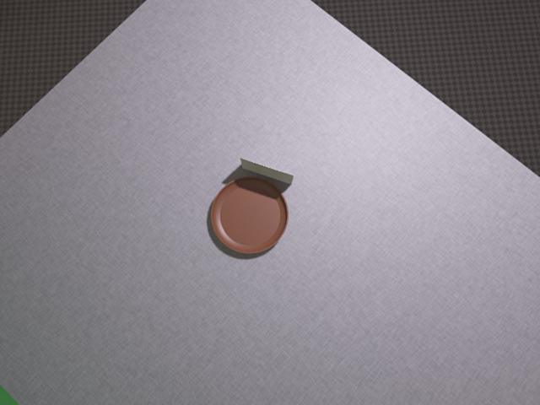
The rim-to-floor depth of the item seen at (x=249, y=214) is 0.012 m.
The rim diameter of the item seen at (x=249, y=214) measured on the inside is 0.139 m.
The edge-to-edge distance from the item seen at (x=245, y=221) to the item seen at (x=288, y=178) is 0.011 m.
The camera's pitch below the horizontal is 79 degrees.
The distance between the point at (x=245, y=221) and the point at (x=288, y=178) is 0.115 m.
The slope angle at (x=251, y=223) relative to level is 0 degrees.
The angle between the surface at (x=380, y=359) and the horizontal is 0 degrees.
